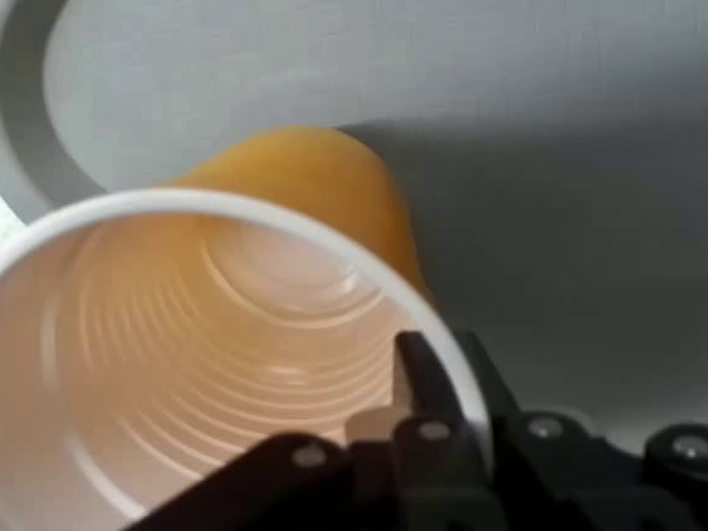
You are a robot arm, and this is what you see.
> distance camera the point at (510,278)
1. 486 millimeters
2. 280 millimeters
2. 280 millimeters
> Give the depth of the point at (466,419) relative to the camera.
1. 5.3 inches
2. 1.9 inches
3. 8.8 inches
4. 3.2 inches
1. 5.3 inches
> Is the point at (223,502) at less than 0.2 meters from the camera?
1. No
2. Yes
2. Yes
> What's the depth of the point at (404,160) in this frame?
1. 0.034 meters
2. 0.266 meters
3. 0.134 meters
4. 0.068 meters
2. 0.266 meters
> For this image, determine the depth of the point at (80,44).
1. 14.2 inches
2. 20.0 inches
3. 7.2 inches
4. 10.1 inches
4. 10.1 inches
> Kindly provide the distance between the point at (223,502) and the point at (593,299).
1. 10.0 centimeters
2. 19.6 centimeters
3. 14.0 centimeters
2. 19.6 centimeters
